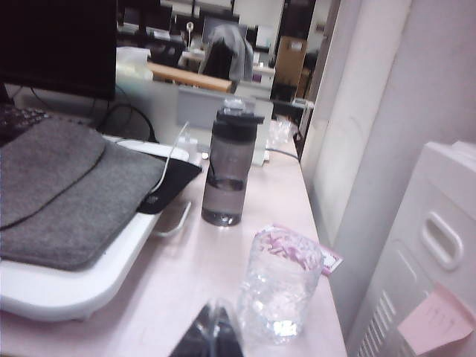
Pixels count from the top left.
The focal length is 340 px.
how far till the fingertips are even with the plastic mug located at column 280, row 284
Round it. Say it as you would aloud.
Seventeen centimetres
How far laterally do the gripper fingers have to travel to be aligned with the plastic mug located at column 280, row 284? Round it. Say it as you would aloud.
Four centimetres to the right
